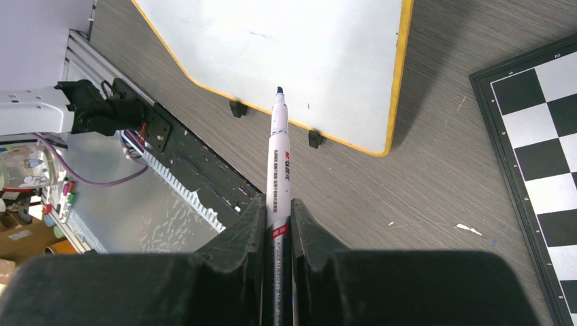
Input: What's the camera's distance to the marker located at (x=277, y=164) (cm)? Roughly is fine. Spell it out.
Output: thirteen centimetres
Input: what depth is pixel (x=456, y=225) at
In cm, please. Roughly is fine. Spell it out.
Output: thirty-six centimetres
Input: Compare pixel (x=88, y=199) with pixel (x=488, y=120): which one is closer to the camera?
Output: pixel (x=488, y=120)
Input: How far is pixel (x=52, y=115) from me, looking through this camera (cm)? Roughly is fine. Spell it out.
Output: forty-five centimetres
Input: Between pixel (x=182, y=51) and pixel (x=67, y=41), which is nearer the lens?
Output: pixel (x=182, y=51)
